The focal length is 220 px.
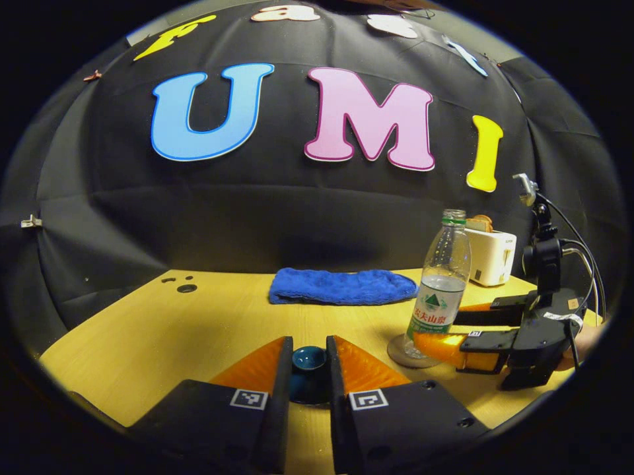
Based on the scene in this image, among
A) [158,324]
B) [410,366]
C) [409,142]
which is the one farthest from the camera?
[409,142]

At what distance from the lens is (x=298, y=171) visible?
0.48 meters

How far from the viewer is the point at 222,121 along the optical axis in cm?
38.8

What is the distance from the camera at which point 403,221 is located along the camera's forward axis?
55.5 centimetres

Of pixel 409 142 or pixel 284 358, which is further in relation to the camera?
pixel 409 142

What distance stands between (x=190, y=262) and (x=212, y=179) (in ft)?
0.96

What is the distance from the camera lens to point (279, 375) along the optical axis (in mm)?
87

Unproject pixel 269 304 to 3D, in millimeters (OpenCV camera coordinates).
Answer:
(-101, 164, 433)

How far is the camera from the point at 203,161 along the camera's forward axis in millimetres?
427

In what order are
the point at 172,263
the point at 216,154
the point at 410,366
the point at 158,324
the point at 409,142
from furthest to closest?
the point at 172,263 → the point at 409,142 → the point at 216,154 → the point at 158,324 → the point at 410,366

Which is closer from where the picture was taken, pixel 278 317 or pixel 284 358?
pixel 284 358

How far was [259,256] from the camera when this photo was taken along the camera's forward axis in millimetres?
565

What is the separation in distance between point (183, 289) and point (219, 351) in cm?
29.2

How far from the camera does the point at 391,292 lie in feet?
1.44

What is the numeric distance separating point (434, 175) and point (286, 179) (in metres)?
0.40

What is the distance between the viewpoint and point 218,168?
44.4 centimetres

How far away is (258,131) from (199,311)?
467 millimetres

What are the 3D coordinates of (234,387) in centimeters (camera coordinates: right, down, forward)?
(-3.7, 7.8, 6.9)

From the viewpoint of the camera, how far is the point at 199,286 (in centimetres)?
49.1

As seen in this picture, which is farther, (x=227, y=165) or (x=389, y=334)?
(x=227, y=165)

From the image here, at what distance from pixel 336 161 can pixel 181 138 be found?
1.245 ft

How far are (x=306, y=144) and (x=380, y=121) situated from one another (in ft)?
0.66

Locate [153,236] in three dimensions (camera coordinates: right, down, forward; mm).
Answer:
(-477, -7, 493)
